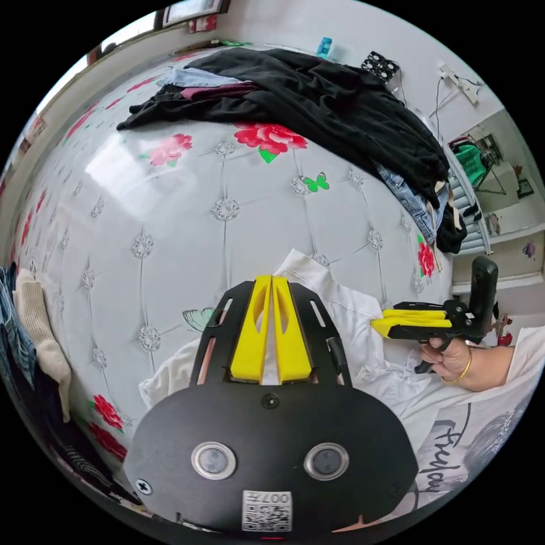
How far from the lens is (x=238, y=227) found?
24.0 centimetres

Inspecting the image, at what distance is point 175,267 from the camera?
216 mm

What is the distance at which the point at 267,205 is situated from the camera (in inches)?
9.93

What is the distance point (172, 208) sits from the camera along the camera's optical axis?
0.222 m

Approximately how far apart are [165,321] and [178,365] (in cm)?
7.0

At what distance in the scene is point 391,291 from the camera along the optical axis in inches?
11.13

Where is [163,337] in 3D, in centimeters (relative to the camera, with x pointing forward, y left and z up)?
(20.1, 17.1, -9.3)

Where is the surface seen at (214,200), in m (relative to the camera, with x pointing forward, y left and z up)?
(0.237, 0.100, 0.128)

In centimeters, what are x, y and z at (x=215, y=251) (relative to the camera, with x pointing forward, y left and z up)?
(23.0, 8.9, 3.9)

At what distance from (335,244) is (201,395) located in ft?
0.913

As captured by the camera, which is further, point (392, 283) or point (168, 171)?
point (392, 283)

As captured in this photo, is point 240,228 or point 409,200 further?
point 409,200

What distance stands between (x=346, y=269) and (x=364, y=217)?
5.08 inches

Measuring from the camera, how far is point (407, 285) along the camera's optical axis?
0.297m

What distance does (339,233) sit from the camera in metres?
0.271

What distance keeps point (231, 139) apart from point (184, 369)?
43.4cm

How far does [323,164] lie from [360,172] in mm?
104

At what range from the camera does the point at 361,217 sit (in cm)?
28.7

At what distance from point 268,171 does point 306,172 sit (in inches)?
2.99

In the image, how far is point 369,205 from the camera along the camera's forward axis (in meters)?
0.297
